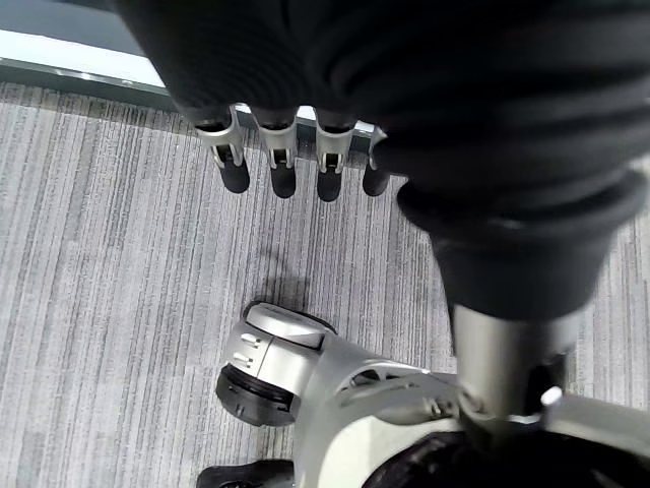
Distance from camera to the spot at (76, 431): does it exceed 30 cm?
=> yep
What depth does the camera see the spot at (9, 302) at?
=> 52.6 cm
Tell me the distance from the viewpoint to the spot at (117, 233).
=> 57.0 cm
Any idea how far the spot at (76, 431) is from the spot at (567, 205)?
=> 72.4 cm
